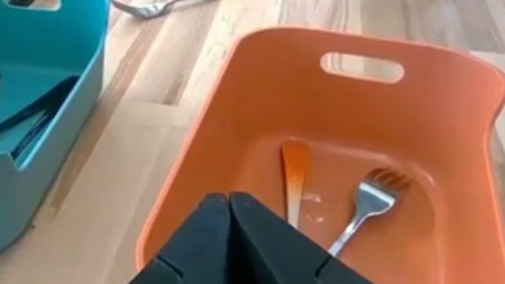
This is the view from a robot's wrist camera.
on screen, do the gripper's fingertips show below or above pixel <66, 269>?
above
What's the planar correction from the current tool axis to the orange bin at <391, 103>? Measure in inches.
right: 4.5, then down: 1.3
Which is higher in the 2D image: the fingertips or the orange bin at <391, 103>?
the orange bin at <391, 103>
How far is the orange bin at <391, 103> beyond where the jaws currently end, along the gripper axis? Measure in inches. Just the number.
7.7
